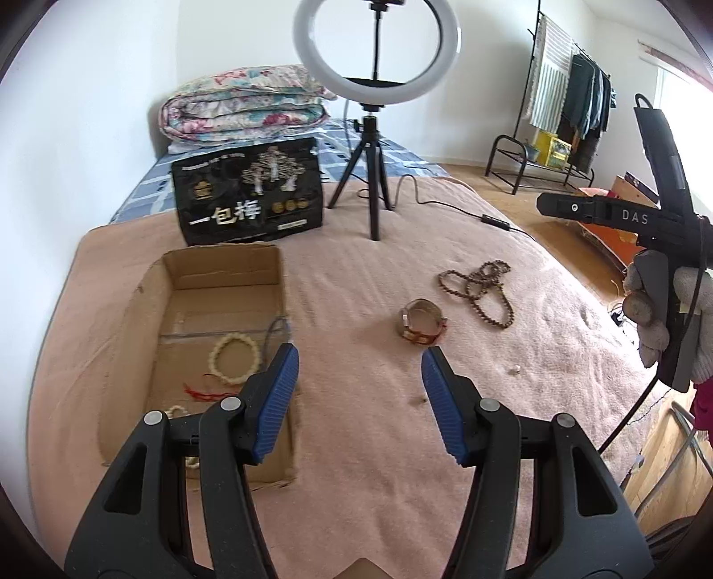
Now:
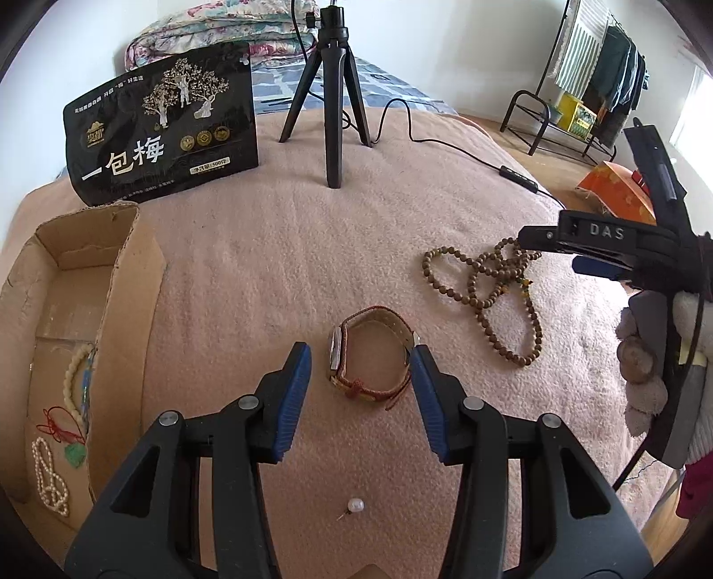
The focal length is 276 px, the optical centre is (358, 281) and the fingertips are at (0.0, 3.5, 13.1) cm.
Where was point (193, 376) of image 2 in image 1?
[324, 342]
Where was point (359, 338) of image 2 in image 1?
[412, 316]
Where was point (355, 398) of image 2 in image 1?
[416, 343]
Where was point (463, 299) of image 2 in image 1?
[463, 296]
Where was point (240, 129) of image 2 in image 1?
[313, 201]
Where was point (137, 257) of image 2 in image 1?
[283, 277]
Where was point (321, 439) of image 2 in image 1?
[403, 365]
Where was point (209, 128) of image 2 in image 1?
[293, 199]
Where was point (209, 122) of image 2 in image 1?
[293, 194]
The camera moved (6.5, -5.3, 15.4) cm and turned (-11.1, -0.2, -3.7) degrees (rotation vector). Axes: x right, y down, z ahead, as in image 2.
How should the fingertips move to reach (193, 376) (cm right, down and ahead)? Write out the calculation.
Match in image 1: (324, 342)
Lens distortion: too large to triangulate
Depth ≈ 14.3 cm
Right of the camera ≈ -10.3 cm
Down from the camera ≈ 6.0 cm
Offset = (right, down, depth) − fingertips = (-10.3, 6.0, 14.3) − (0.0, 3.5, 13.1) = (-10.3, 2.5, 1.2) cm
Would the fingertips close on that exact spot? no
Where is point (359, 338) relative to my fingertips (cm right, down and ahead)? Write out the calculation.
Match in image 1: (412, 316)
Lens distortion: small
Corrected for the turn = (412, 316) rotated by (11.1, 0.2, 3.7) degrees = (412, 266)
Disparity in y = 266 − 338 = -72 px
Pixels from centre = 266 − 281 = -15 px
Depth = (focal length × move down − pixels from centre × move ahead) ÷ disparity = (276 × (-5.3) − (-15) × 15.4) ÷ (-72) = (-1462.8 − (-231)) ÷ (-72) = -1231.8 ÷ (-72) = 17.1 cm
Right of the camera = (x − centre x) × depth ÷ focal length = (359 − 358) × 17.1 ÷ 276 = 0.1 cm
Down from the camera = (y − centre y) × depth ÷ focal length = (338 − 281) × 17.1 ÷ 276 = 3.5 cm
Offset = (right, down, depth) − fingertips = (0.1, 3.5, 17.1) − (0.0, 3.5, 13.1) = (0.1, 0.0, 4.0) cm
Would the fingertips close on that exact spot? no
